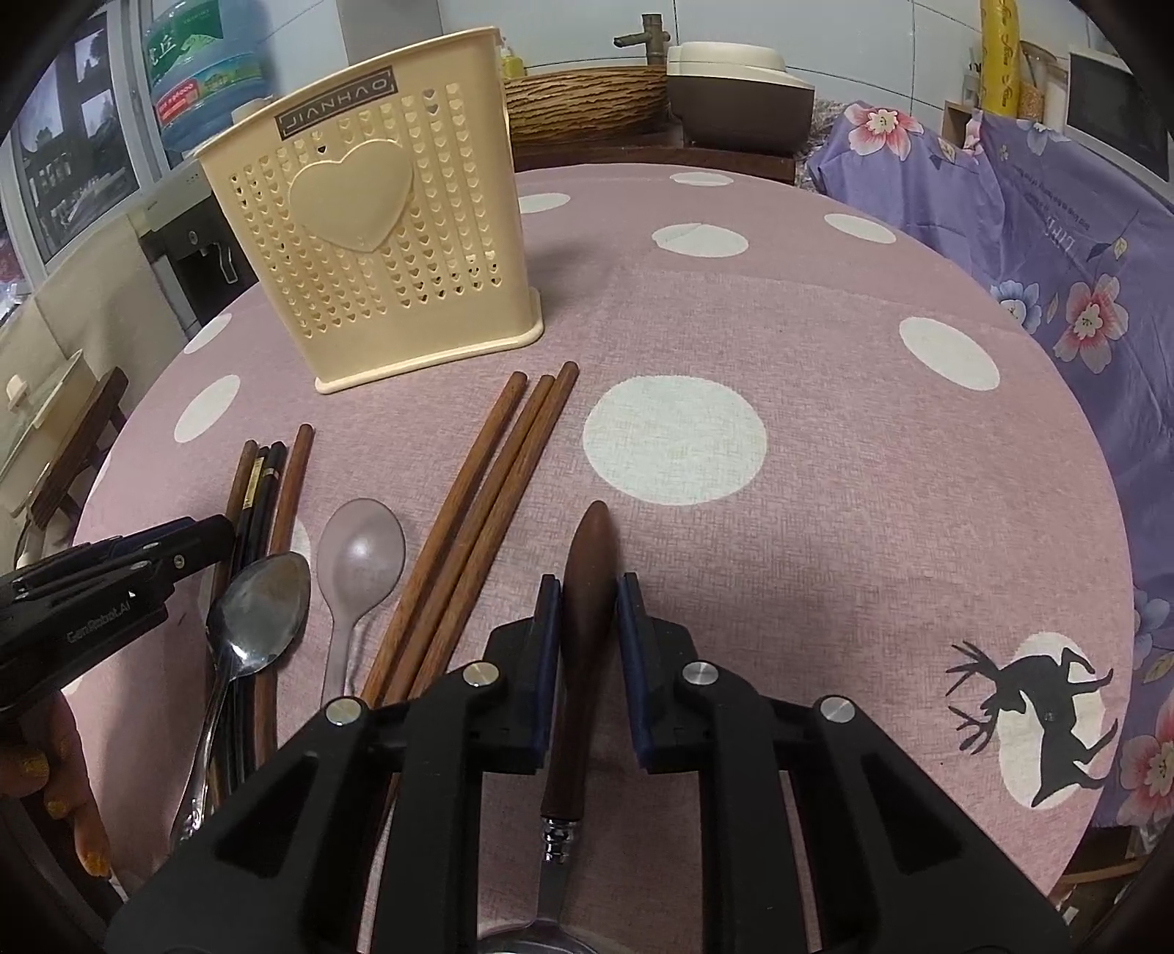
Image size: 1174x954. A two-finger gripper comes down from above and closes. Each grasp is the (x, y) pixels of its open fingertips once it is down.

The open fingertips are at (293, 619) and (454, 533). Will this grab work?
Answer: No

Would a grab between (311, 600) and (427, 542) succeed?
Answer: No

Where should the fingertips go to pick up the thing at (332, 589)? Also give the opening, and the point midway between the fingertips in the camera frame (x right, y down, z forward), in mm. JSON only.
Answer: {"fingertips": [[298, 586], [417, 500]], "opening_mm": 58, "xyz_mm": [-85, 26, 148]}

